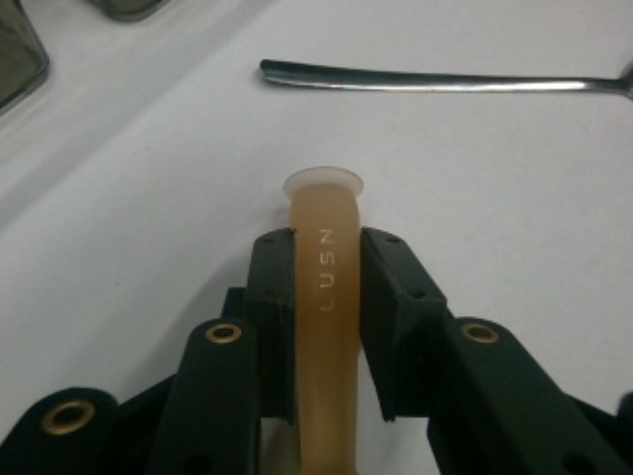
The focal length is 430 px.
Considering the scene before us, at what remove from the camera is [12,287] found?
4.14 inches

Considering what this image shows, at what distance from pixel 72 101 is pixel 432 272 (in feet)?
0.403

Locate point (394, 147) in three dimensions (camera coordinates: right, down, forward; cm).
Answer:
(2.5, -2.9, 14.2)

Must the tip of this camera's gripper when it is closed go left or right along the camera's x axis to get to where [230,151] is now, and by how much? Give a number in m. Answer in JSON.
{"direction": "left", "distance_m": 0.029}

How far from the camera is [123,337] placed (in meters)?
0.105

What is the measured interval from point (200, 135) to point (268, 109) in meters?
0.024

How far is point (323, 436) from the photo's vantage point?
0.082m

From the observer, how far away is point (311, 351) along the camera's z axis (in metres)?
0.086

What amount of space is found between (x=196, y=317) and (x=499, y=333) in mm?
72

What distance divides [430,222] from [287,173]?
46 millimetres

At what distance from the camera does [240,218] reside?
123 mm

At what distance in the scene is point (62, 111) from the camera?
0.129m

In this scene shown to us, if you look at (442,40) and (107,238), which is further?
(442,40)

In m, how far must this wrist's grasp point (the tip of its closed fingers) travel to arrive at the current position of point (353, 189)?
0.029

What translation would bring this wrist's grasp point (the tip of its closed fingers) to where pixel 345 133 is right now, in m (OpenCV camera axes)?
(0.008, -0.042, 0.028)

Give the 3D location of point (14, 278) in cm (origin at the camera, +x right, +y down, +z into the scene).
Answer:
(-7.9, 1.1, 10.6)

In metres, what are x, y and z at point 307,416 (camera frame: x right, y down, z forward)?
(-0.002, 0.034, 0.083)

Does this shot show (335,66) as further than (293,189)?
Yes

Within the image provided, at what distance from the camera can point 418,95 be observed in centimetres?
15.3

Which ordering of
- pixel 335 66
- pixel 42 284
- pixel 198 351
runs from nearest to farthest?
pixel 198 351
pixel 42 284
pixel 335 66

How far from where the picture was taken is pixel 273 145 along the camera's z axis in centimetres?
13.6

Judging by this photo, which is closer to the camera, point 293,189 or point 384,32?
point 293,189

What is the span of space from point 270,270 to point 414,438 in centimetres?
5.9

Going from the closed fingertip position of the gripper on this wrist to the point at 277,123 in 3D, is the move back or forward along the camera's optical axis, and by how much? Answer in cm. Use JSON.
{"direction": "forward", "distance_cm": 2.5}

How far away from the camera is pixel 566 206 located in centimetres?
14.3

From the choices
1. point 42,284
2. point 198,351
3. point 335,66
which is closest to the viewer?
point 198,351

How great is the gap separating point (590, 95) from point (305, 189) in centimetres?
12.6
